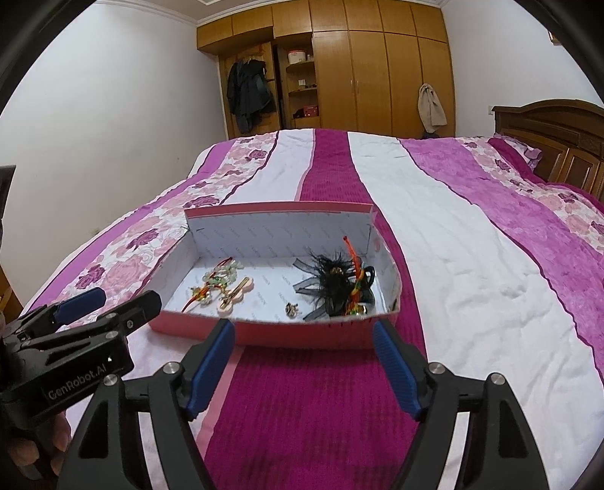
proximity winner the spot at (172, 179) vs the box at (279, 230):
the box at (279, 230)
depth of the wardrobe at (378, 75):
75.6 inches
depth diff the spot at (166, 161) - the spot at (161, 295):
64.0 inches
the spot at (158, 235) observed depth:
17.3 inches
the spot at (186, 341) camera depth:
8.4 inches
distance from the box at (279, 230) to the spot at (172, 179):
86.1 inches
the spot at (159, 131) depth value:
66.9 inches
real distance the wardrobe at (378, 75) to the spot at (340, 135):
63.4 inches
